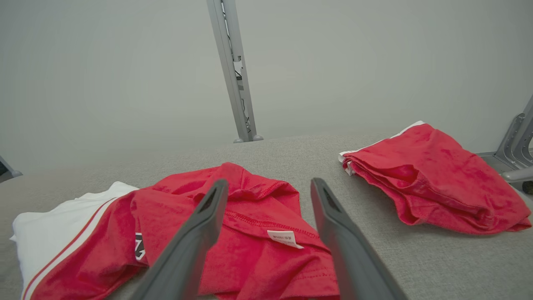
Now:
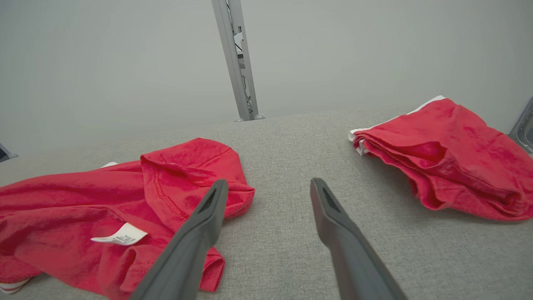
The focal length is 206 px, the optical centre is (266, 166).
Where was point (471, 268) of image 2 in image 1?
[447, 278]
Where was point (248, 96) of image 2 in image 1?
[247, 116]
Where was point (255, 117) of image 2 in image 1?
[253, 138]
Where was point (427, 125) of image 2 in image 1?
[406, 148]
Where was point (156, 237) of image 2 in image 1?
hidden
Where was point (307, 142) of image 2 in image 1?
[301, 162]
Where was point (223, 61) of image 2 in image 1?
[224, 86]
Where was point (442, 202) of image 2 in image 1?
[417, 218]
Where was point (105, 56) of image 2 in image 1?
[112, 80]
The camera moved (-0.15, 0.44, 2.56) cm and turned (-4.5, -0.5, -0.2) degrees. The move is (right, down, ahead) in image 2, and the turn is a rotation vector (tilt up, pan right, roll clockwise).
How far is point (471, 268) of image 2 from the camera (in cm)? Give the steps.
In image 1: (447, 278)
Lens distortion: too large to triangulate
Depth by eye ≈ 15.6 cm
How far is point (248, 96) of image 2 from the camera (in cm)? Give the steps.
In image 1: (247, 116)
Lens distortion: small
Corrected for the turn = (247, 116) rotated by (4.5, 0.5, 0.2) degrees = (249, 98)
Disparity in y = 98 - 96 = 2 px, too small to triangulate
Depth by eye ≈ 68.7 cm
